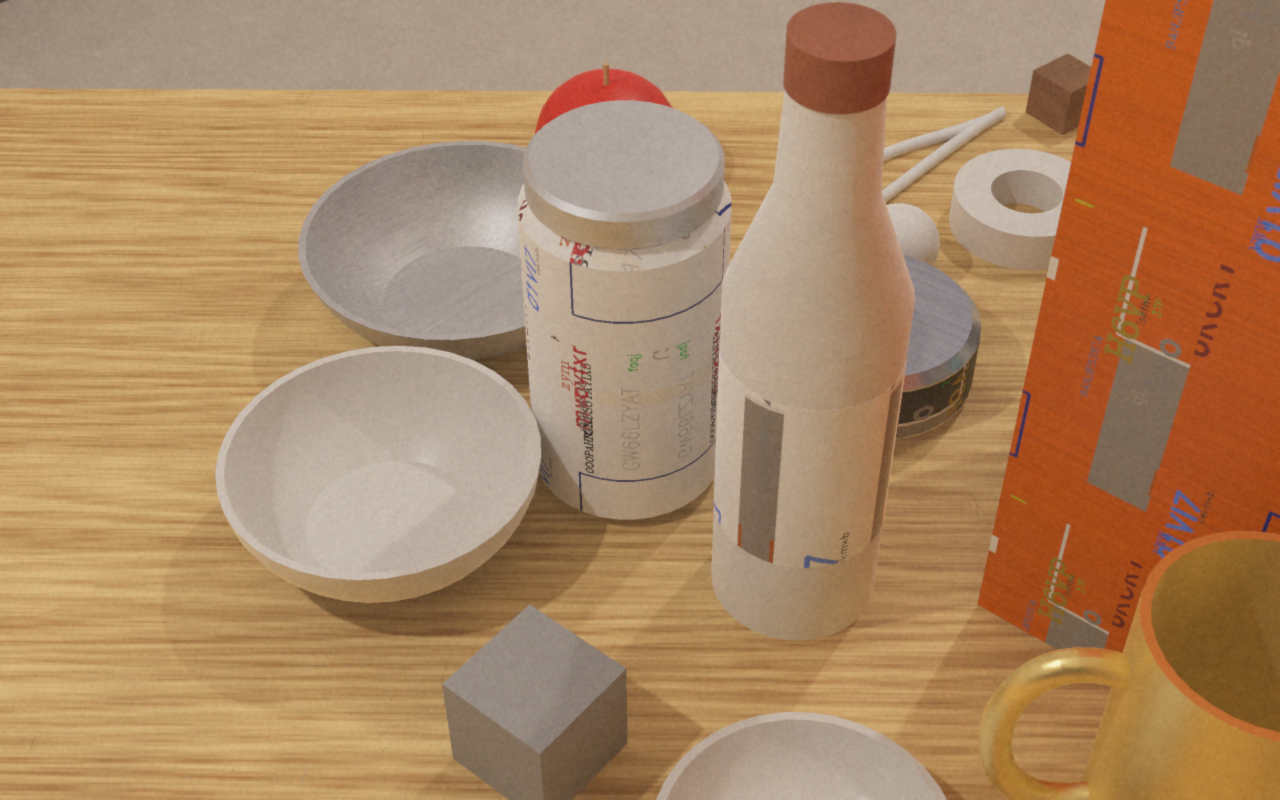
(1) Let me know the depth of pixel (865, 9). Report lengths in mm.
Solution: 469 mm, roughly.
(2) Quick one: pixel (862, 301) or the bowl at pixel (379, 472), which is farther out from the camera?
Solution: It's the bowl at pixel (379, 472).
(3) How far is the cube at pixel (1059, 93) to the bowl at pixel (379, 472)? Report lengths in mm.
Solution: ~382 mm
